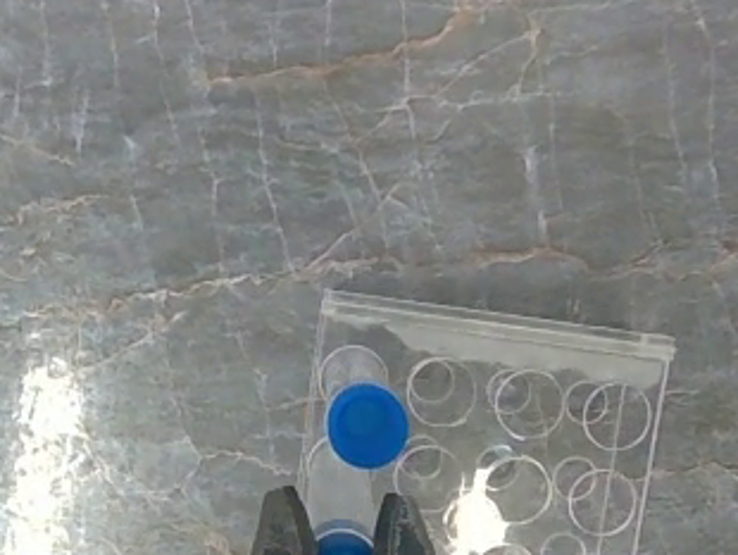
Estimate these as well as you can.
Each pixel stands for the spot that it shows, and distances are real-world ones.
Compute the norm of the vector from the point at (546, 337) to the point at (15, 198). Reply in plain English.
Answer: The real-world distance between the point at (546, 337) and the point at (15, 198) is approximately 0.133 meters.
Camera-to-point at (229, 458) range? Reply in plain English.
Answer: From the lens, the point at (229, 458) is about 0.227 meters away.
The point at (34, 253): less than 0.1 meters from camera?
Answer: No.
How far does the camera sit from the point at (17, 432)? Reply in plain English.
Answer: The distance from the camera to the point at (17, 432) comes out to 0.226 meters.
